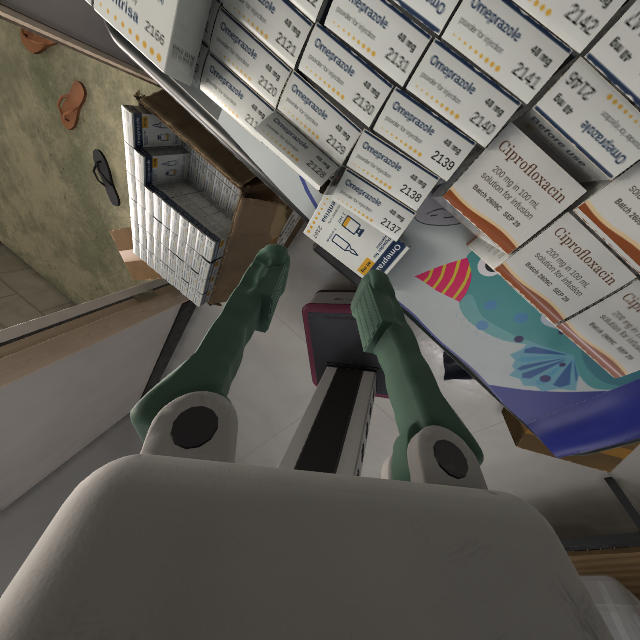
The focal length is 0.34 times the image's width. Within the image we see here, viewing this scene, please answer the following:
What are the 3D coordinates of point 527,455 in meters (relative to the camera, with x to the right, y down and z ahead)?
(1.025, 0.669, 1.182)

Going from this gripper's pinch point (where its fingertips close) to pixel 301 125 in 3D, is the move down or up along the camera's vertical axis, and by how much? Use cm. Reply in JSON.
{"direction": "up", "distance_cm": 12.5}

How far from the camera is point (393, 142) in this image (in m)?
0.168

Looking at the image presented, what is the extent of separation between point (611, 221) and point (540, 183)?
5.0 cm

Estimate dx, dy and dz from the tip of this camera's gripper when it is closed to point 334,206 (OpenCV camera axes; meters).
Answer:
(0.016, -0.115, 0.152)

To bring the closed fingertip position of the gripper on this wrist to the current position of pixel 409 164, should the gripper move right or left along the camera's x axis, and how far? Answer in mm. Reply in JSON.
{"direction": "right", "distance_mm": 62}

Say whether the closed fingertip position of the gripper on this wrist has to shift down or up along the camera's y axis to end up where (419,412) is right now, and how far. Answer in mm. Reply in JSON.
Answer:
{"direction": "down", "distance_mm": 51}

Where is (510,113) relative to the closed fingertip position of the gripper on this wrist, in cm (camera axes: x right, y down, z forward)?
(11.3, -10.2, 0.9)

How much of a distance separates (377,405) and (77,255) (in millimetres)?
2191

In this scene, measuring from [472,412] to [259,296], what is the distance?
1.407m

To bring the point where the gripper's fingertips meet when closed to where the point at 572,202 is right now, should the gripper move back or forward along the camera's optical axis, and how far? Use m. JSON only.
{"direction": "forward", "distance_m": 0.021}

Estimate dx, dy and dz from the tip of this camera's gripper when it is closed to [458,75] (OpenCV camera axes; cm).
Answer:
(8.1, -12.5, 0.9)

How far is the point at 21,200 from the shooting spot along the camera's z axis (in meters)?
1.561

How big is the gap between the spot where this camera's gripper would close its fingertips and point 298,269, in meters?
1.034

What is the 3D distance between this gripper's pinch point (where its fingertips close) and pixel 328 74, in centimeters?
14.8

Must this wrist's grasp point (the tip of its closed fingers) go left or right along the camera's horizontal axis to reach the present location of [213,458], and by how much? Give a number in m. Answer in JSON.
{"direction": "left", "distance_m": 0.023}

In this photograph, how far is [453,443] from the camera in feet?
0.216

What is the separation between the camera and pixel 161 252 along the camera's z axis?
2.179 feet

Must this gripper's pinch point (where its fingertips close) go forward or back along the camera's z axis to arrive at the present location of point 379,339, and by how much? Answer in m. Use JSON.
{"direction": "back", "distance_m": 0.023}

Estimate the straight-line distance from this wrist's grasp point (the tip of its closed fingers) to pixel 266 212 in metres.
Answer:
0.494
